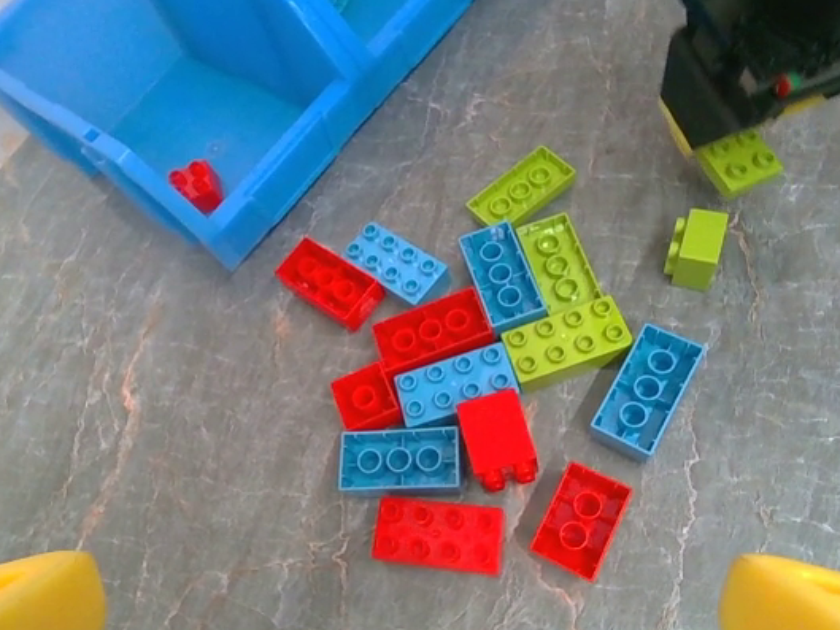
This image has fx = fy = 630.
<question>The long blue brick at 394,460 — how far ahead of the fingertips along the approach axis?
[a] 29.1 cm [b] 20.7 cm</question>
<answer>[b]</answer>
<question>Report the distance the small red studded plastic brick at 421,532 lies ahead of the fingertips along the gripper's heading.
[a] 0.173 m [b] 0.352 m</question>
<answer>[a]</answer>
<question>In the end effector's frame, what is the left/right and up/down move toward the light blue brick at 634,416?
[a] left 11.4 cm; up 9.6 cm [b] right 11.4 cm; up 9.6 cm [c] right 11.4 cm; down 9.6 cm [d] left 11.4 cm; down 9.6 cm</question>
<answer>[c]</answer>
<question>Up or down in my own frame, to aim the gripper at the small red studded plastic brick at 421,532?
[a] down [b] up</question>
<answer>[a]</answer>
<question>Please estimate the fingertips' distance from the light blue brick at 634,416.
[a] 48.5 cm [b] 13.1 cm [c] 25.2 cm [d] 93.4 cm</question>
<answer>[c]</answer>
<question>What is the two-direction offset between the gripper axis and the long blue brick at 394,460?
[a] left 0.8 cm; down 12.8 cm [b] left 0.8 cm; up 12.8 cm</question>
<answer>[a]</answer>
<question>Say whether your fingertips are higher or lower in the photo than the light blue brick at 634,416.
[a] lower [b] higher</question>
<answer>[a]</answer>
